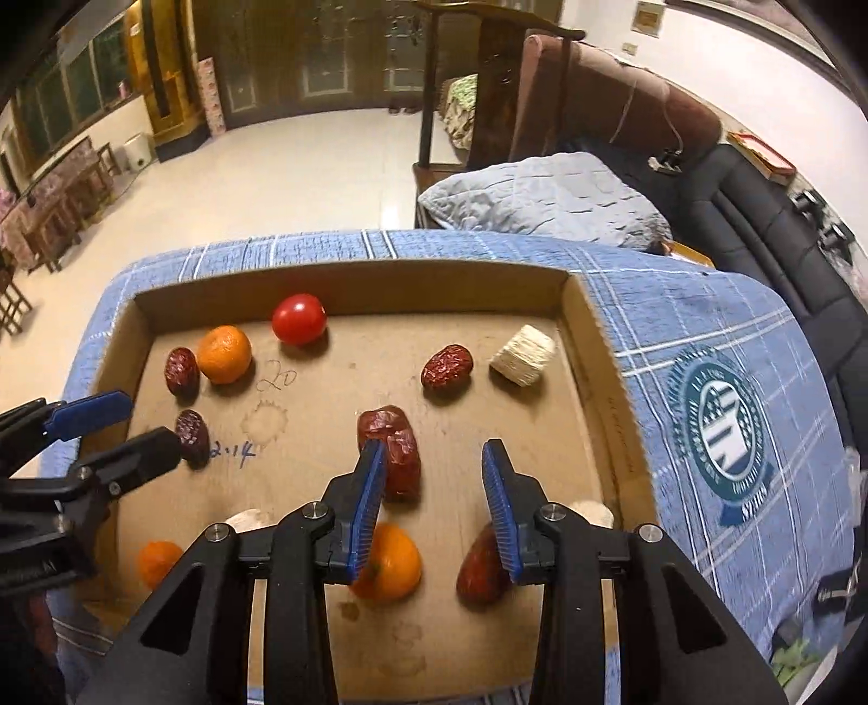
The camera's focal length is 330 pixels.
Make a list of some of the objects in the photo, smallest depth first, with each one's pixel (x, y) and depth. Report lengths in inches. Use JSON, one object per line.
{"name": "orange fruit", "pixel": [392, 571], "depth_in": 4.2}
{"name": "brown red date", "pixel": [482, 580], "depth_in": 4.5}
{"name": "beige textured cube", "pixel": [254, 519], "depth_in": 4.7}
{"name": "beige textured cube", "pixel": [596, 513], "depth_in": 5.1}
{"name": "brown red date", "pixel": [191, 429], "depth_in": 5.4}
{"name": "brown red date", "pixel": [389, 424], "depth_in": 5.6}
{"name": "brown red date", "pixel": [182, 374], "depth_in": 5.9}
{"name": "orange fruit", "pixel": [224, 354], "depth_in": 5.9}
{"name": "beige textured cube", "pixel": [522, 360], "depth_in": 6.4}
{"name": "brown red date", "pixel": [451, 367], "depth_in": 6.5}
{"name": "red tomato", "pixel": [300, 319], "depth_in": 6.5}
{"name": "shallow cardboard box", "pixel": [419, 337], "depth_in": 7.6}
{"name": "light blue pillow", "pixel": [574, 196], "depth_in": 24.5}

